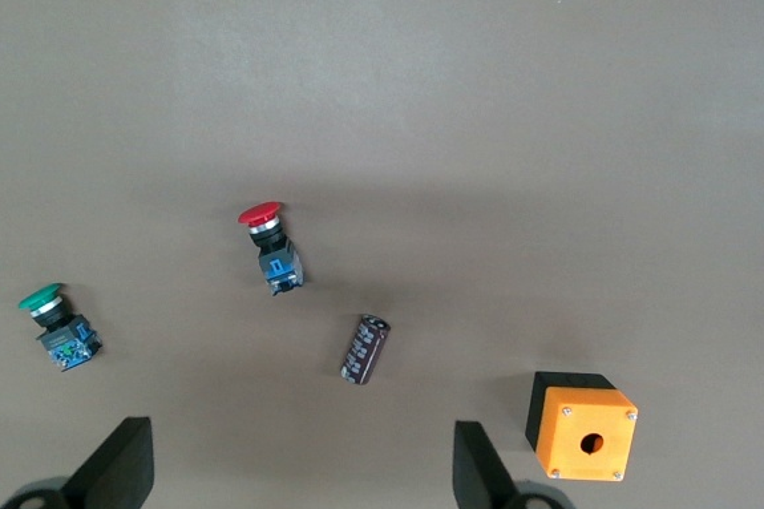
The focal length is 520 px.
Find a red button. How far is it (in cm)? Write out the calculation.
Position in the image: (261, 214)
Edge pixels: (239, 223), (279, 206)
Size in the image = √((279 - 239)² + (223 - 206)²) = 43 px
Real size ≈ 3.8 cm
Depth = focal length × real size / size in the image = 520 × 3.8 / 43 = 46.0 cm
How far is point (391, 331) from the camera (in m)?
0.508
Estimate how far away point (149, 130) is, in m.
0.460
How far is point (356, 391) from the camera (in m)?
0.524
